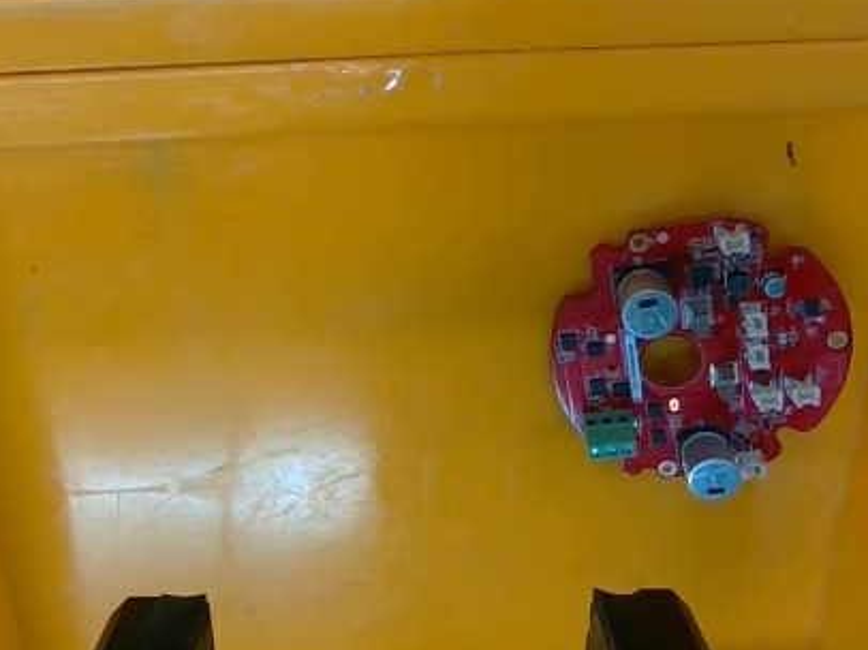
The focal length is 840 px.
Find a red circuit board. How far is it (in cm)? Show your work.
Location: (764, 345)
Edges: (552, 343), (849, 351)
Apparent span = √((849 − 552)² + (351 − 343)²) = 297 px
Actual span ≈ 9.1 cm
Depth = focal length × actual span / apparent span = 840 × 9.1 / 297 = 25.7 cm
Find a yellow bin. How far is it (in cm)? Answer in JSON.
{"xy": [276, 41], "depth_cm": 16.9}
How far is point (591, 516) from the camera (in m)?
0.297
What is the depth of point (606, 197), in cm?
25.3
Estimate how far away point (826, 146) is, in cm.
25.0
